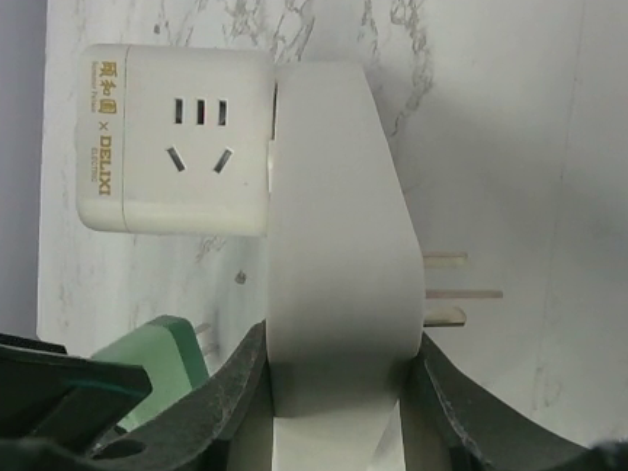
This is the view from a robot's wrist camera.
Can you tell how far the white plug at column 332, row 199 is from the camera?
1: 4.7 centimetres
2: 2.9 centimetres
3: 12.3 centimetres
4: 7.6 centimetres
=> 3
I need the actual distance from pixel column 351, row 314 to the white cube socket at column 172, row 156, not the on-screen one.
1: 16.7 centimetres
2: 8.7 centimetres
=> 2
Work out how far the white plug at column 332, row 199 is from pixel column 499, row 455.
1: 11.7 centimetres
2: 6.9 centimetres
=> 2
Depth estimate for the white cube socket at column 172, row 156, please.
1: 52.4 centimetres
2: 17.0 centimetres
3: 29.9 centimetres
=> 2
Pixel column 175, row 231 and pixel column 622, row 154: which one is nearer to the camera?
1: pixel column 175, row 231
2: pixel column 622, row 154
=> 2
